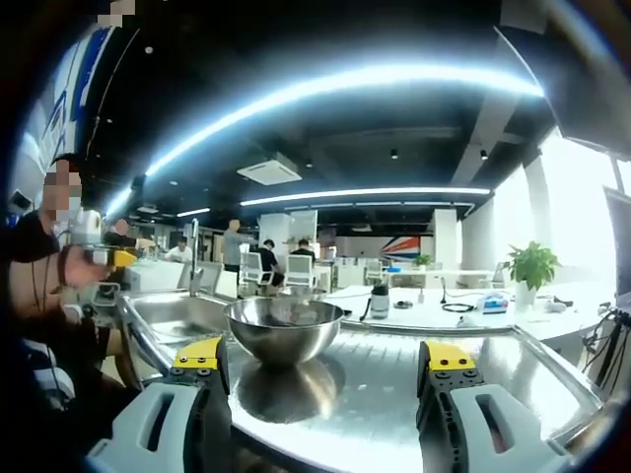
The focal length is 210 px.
Can you see whether the steel bowl at (282, 328) or the spot at (243, 139) is farther from the camera?
=> My answer is the spot at (243, 139).
Is it the spot at (246, 160) or the steel drainboard at (394, 393) that's closer to the camera?
=> The closer one is the steel drainboard at (394, 393).
How much distance separates the camera from the spot at (453, 189)?
=> Looks like 12.8 feet.
how much deeper in the frame is the spot at (438, 202) than the spot at (413, 151)
=> It's 6.0 feet farther away.
